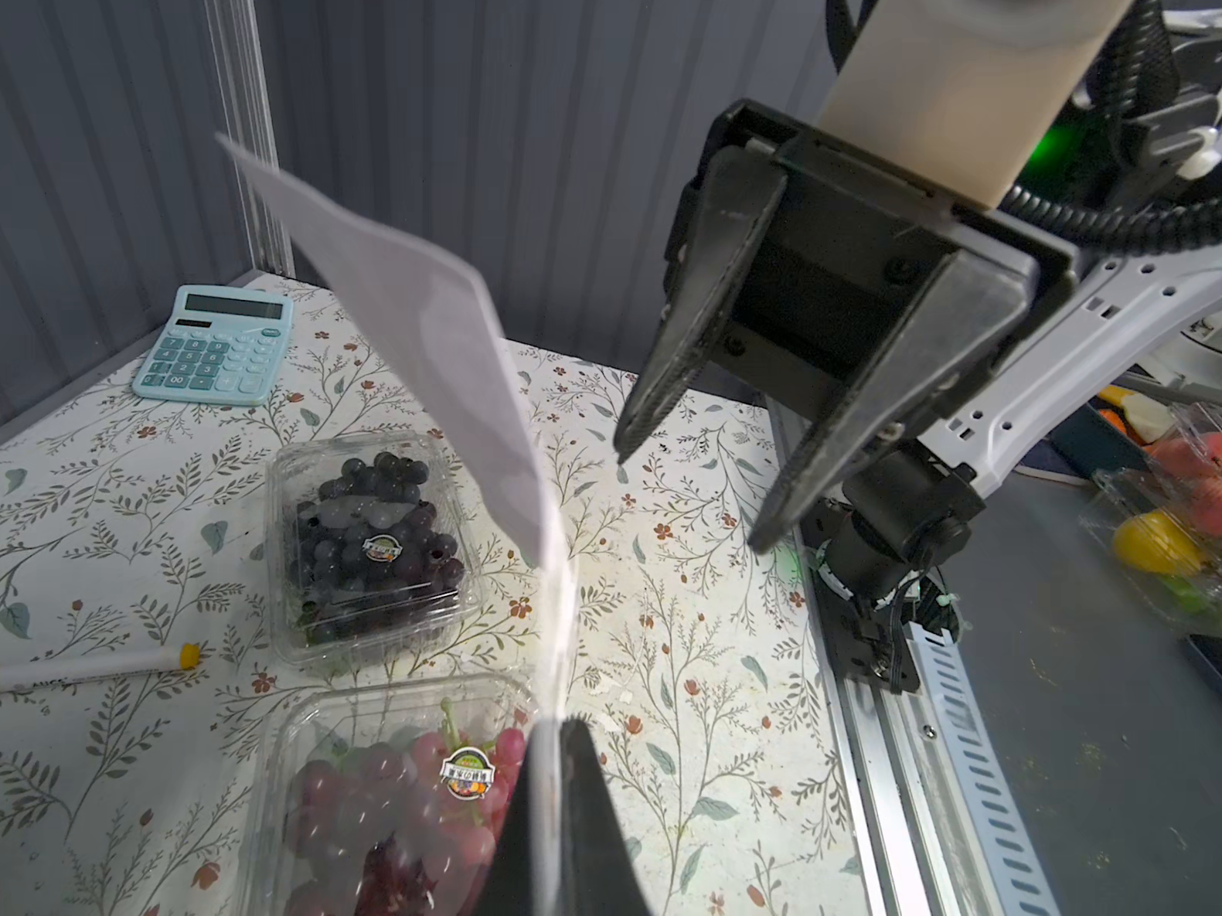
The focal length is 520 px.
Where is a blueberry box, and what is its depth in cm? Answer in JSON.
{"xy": [372, 579], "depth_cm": 34.3}
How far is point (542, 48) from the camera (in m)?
0.560
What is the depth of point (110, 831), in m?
0.276
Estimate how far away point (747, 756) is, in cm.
36.6
